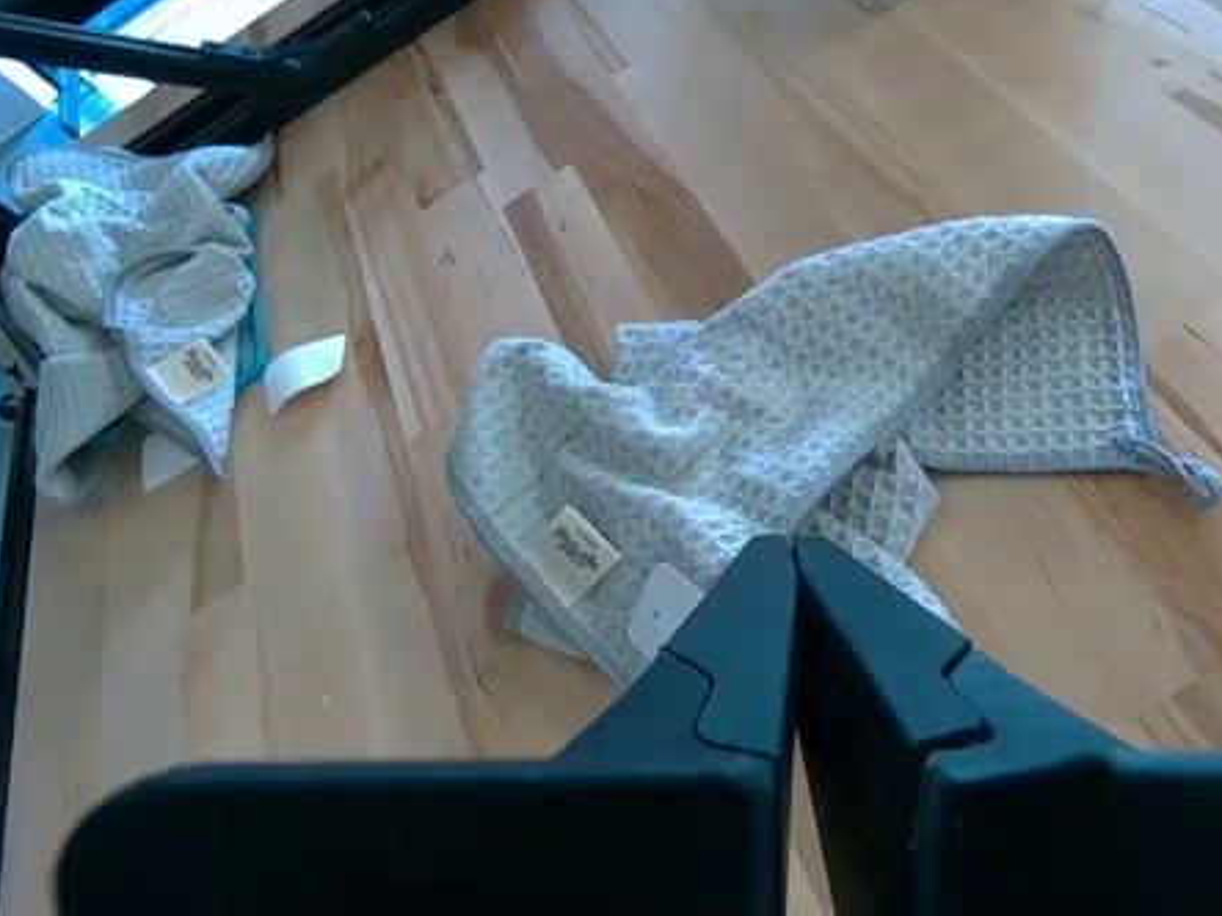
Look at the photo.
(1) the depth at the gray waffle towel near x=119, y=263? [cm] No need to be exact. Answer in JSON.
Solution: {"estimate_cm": 49}
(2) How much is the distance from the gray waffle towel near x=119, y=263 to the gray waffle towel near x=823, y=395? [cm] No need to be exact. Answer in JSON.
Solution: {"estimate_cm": 42}
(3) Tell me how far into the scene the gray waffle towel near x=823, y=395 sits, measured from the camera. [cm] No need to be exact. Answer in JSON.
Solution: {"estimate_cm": 31}
